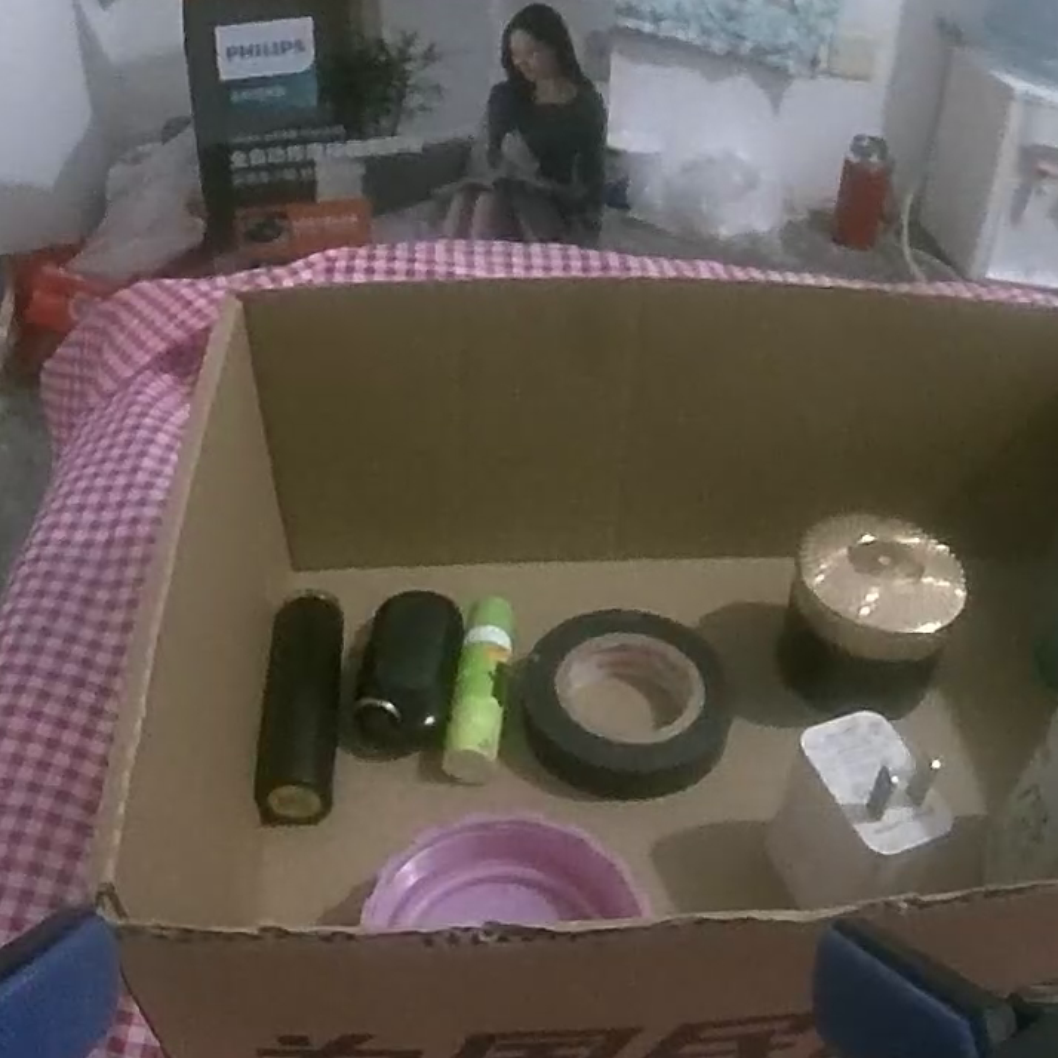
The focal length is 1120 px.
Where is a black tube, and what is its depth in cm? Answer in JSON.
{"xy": [301, 713], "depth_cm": 32.9}
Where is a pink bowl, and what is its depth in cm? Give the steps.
Location: (501, 876)
Endpoints: (376, 876), (622, 867)
Apparent span = √((622 − 376)² + (876 − 867)²) = 246 px
Actual span ≈ 6.4 cm
Distance from the camera = focal length × actual span ÷ apparent span = 1120 × 6.4 ÷ 246 = 29.1 cm
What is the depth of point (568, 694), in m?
0.341
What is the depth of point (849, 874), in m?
0.272
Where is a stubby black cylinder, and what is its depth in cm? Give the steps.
Location: (412, 676)
Endpoints: (358, 664), (452, 683)
Apparent span = √((452 − 358)² + (683 − 664)²) = 96 px
Actual span ≈ 3.0 cm
Distance from the camera = focal length × actual span ÷ apparent span = 1120 × 3.0 ÷ 96 = 35.0 cm
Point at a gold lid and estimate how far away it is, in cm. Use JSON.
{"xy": [879, 617], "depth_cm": 32.6}
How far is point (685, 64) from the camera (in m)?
1.574
